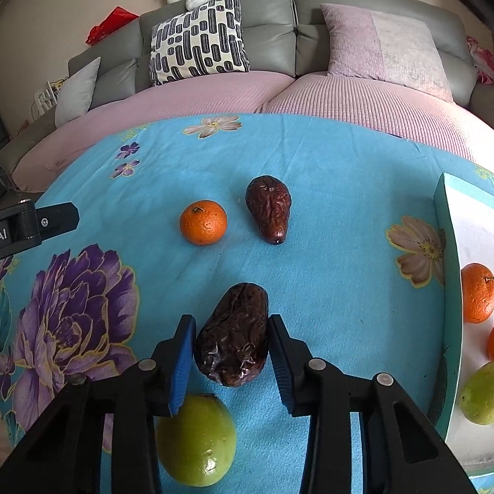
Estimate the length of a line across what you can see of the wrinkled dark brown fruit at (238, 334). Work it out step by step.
Physical span ~ 3.3 cm
Endpoints: (209, 317), (267, 352)
Span in the image = sqrt((267 - 209)**2 + (352 - 317)**2) = 68 px
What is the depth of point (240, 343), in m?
0.099
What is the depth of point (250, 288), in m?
0.124
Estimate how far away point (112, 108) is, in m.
0.633
